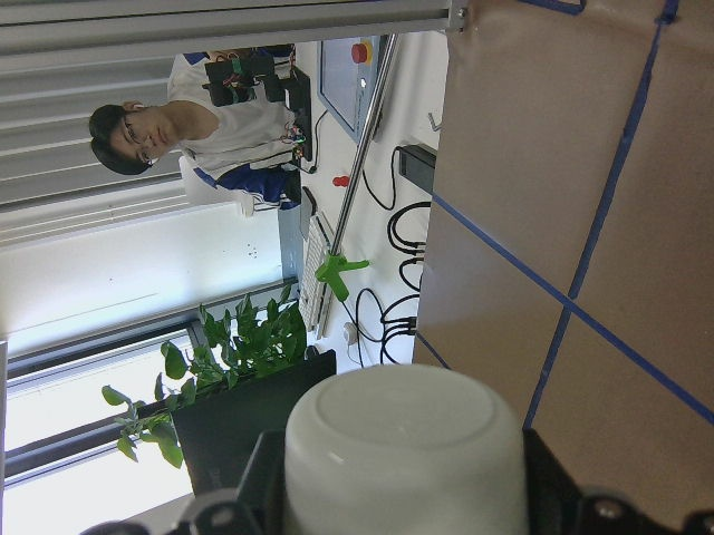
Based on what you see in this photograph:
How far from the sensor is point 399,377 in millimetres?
135

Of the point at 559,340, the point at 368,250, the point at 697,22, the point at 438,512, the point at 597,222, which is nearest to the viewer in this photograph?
the point at 438,512

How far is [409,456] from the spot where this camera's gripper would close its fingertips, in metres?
0.059

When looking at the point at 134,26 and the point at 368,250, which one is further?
the point at 368,250

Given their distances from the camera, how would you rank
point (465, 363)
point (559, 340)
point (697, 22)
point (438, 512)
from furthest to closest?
1. point (465, 363)
2. point (559, 340)
3. point (697, 22)
4. point (438, 512)

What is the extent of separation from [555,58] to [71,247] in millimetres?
3551

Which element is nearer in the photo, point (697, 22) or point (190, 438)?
point (697, 22)

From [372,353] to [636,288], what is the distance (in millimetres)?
818

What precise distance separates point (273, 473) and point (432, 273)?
607 mm

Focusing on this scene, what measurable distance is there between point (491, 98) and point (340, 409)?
1.549 ft

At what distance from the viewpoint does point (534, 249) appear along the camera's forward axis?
1.720 ft

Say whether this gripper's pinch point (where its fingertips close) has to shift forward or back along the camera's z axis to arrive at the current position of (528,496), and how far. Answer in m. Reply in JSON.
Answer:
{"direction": "back", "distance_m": 0.027}

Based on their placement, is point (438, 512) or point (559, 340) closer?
point (438, 512)

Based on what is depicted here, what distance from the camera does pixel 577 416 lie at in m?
0.531

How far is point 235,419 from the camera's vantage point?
0.963 m

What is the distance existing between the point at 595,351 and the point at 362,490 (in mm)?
443

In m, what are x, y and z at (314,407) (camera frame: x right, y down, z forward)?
(-0.011, 0.033, 0.123)

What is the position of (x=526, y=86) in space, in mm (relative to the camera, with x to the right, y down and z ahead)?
(154, -168, 479)

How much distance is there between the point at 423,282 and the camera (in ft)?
2.464

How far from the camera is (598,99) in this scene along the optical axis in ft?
1.363

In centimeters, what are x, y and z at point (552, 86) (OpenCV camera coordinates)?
(16.8, -15.8, 45.2)

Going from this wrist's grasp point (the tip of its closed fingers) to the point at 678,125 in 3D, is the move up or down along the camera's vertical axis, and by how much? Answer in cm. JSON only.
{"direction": "up", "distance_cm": 15.7}

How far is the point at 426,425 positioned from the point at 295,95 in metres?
1.128

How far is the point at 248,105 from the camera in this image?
147.9 cm

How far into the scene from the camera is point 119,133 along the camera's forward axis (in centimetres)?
135.4

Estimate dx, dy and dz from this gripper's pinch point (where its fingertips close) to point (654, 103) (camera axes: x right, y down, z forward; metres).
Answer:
(0.202, -0.177, 0.214)

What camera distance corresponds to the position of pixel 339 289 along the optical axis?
43.32 inches
